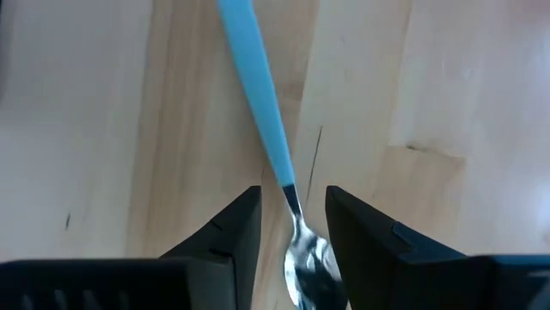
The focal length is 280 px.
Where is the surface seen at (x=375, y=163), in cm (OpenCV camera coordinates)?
(5.0, 0.4, 13.9)

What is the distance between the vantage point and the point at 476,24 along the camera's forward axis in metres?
0.141

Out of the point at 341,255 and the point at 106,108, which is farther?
the point at 106,108

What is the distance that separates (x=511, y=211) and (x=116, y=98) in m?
0.206

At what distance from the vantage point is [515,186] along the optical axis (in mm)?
145

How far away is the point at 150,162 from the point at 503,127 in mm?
178

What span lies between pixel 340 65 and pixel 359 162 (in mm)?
48

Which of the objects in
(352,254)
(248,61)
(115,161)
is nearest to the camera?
(352,254)

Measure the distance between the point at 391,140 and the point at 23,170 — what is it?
0.567 feet

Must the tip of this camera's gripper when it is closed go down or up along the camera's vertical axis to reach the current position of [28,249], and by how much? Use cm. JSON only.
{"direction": "down", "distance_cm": 2.5}

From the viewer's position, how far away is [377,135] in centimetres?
13.9

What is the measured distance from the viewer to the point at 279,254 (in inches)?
5.37

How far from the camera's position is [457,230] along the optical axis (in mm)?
144

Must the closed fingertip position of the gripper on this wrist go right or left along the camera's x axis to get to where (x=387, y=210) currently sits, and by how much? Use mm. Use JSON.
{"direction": "right", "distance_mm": 46}

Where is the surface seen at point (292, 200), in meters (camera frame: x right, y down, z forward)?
(0.008, 0.022, 0.134)

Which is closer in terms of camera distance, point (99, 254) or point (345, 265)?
point (345, 265)

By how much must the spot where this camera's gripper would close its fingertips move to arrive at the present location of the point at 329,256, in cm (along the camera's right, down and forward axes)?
(1.6, 3.1, 2.7)

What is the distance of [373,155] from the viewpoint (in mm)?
139

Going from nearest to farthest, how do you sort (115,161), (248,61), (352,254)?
(352,254) → (248,61) → (115,161)

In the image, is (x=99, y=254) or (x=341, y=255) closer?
(x=341, y=255)

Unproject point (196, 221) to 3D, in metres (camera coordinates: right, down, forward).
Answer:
(-0.037, 0.032, 0.132)

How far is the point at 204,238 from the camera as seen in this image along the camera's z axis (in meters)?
0.065

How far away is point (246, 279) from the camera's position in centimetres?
7.1

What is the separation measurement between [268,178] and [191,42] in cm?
7.3

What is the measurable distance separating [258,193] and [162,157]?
0.058m

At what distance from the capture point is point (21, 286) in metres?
0.034

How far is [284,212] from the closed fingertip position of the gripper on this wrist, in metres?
0.029
